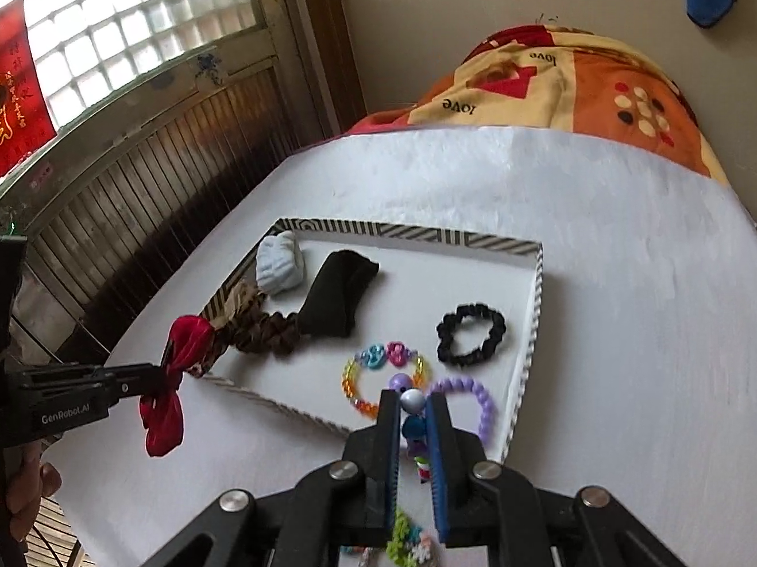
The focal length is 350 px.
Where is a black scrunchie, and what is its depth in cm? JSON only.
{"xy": [478, 310], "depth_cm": 31.8}
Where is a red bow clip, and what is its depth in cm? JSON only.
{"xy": [191, 331], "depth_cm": 22.0}
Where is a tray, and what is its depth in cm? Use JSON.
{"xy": [430, 272], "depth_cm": 37.4}
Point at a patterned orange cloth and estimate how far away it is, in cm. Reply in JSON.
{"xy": [532, 75], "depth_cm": 50.0}
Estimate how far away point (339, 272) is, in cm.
35.2
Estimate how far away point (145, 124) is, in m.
0.402
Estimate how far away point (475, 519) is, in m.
0.068
